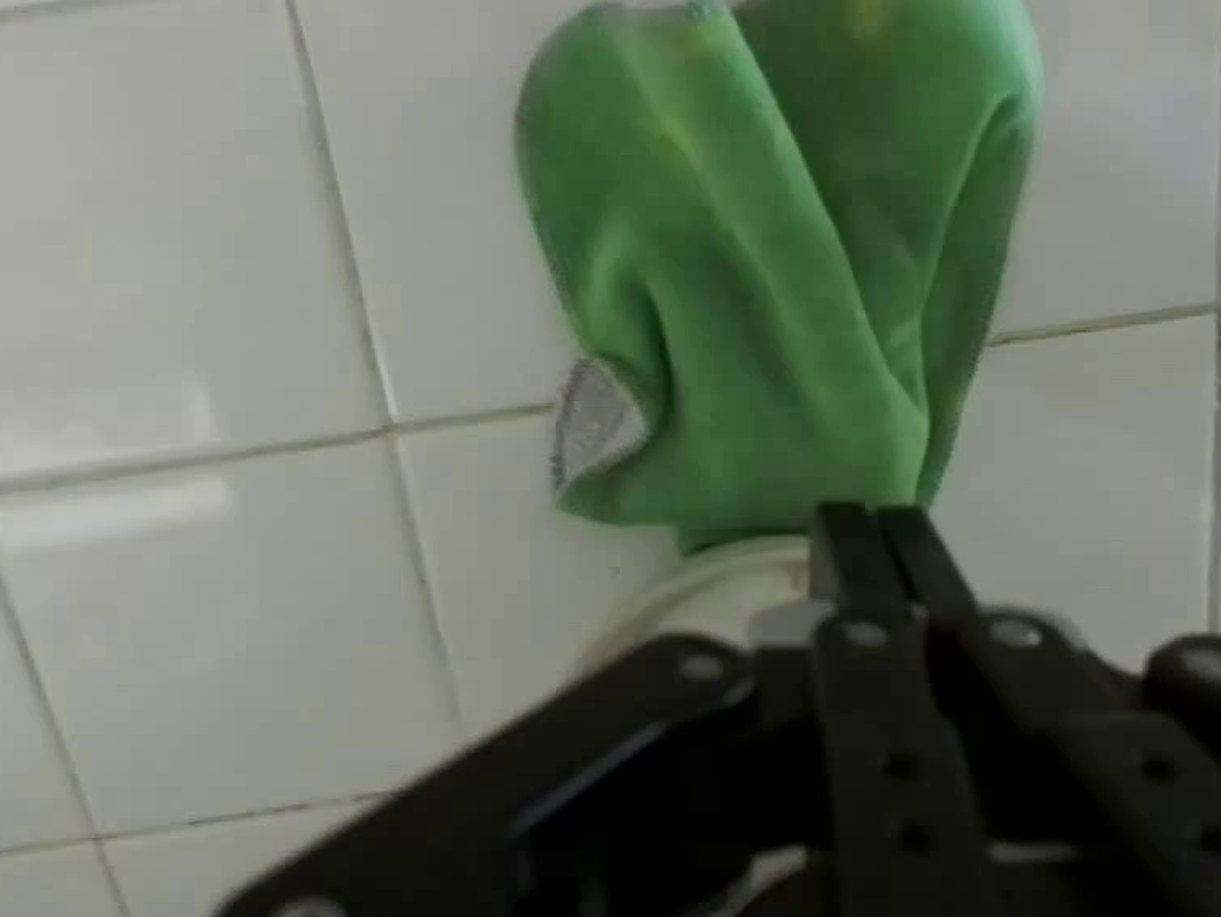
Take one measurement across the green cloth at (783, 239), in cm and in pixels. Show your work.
True span ≈ 11.7 cm
Edges: (548, 268), (1016, 212)
Span in the image = √((1016 - 548)² + (268 - 212)²) = 471 px
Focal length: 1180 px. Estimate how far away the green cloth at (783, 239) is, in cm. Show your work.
Distance = focal length × true span / span in the image = 1180 × 11.7 / 471 = 29.3 cm
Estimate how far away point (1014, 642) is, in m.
0.12
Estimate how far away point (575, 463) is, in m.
0.31
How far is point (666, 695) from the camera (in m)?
0.11
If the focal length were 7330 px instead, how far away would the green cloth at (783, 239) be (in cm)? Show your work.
Distance = focal length × true span / span in the image = 7330 × 11.7 / 471 = 182.1 cm
